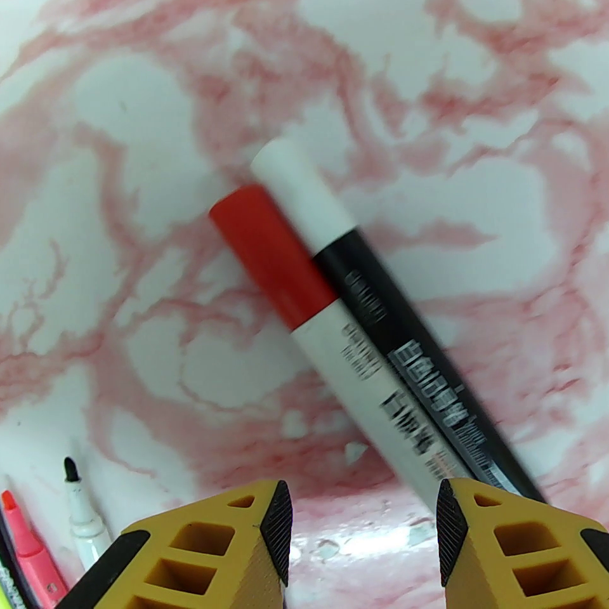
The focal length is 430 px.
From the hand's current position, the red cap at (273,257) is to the left.
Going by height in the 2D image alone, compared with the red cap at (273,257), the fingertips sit lower.
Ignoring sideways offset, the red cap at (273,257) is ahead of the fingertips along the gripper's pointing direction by 1.5 in.
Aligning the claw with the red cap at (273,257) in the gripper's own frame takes 0.6 in left and 1.6 in up.
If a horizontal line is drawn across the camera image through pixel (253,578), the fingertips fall above it.
